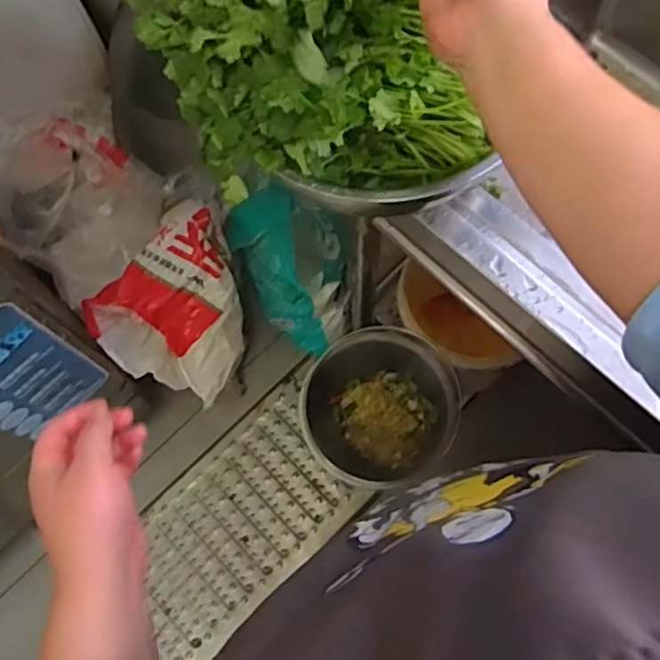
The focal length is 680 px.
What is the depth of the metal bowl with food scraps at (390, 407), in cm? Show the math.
Endpoints: (298, 405), (462, 405)
Real span ~ 27.2 cm
Apparent span = 462 - 298 = 164 px
Distance from the camera = focal length * real span / apparent span = 680 * 27.2 / 164 = 112.8 cm
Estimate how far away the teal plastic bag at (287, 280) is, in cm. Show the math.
Endpoints: (260, 188), (338, 338)
Real span ~ 31.2 cm
Apparent span = sqrt((338 - 260)**2 + (338 - 188)**2) = 169 px
Distance from the camera = focal length * real span / apparent span = 680 * 31.2 / 169 = 125.5 cm
